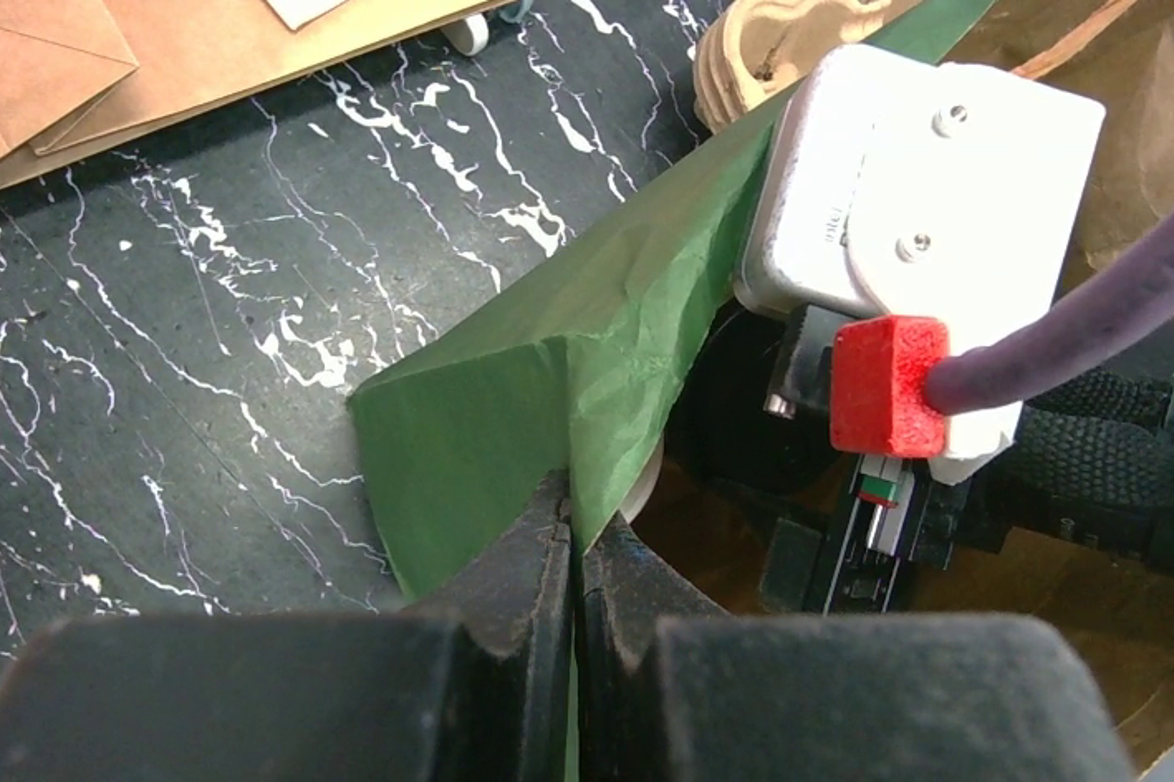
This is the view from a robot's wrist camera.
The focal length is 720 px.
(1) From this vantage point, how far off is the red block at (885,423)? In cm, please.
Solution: About 10.4cm.
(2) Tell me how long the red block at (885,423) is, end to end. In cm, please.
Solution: I'd guess 2.0cm.
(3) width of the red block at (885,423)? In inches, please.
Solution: That'd be about 0.5in.
